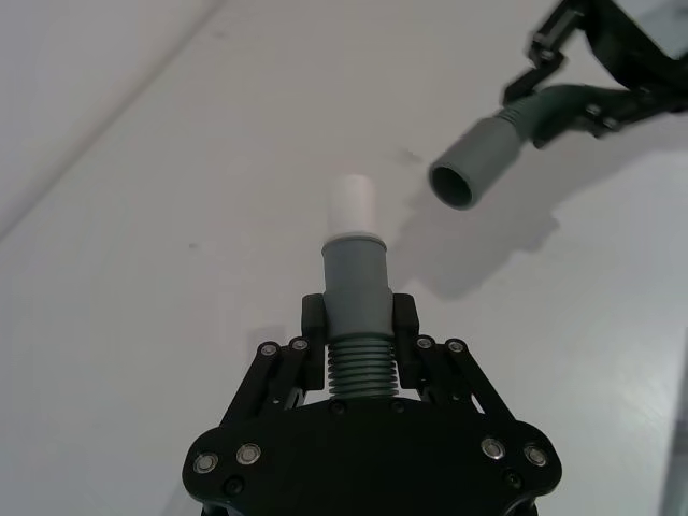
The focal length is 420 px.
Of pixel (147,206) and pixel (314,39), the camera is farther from pixel (314,39).
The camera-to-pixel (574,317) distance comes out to 29.6 centimeters.
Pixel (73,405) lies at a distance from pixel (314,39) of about 46.6 centimeters.
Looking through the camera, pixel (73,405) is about 27.5 centimeters away.
